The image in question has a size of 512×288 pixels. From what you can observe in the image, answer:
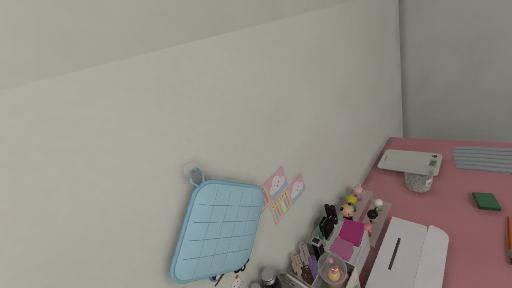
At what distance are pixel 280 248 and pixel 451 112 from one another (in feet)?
4.47

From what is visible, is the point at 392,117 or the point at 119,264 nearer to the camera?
the point at 119,264

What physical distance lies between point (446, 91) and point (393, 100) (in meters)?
0.29

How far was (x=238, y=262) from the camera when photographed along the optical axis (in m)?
0.42

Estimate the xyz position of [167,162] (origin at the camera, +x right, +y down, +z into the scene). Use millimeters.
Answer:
(-141, 30, 318)

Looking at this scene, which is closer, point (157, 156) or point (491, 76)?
point (157, 156)

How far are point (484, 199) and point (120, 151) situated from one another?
103.5cm

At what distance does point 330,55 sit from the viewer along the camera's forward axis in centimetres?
64.2

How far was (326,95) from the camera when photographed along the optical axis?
645 millimetres

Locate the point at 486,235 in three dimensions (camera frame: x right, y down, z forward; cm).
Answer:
(67.6, 26.8, 58.4)

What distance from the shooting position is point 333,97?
67.8 cm

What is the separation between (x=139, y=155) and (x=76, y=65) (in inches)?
5.12

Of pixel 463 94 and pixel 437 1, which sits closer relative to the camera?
pixel 437 1

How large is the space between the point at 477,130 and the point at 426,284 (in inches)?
45.44

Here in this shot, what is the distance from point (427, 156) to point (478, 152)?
18.3cm

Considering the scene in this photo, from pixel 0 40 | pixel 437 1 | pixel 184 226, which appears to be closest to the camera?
pixel 0 40

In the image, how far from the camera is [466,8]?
957 mm

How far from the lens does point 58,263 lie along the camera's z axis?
0.24 metres

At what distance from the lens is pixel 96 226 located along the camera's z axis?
26.2cm

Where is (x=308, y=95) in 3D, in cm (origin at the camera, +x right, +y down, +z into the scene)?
(15.1, -14.0, 57.5)

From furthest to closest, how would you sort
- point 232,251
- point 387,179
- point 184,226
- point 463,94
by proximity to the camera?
point 463,94 → point 387,179 → point 232,251 → point 184,226

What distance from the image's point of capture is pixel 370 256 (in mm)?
637

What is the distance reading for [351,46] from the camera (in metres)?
0.74
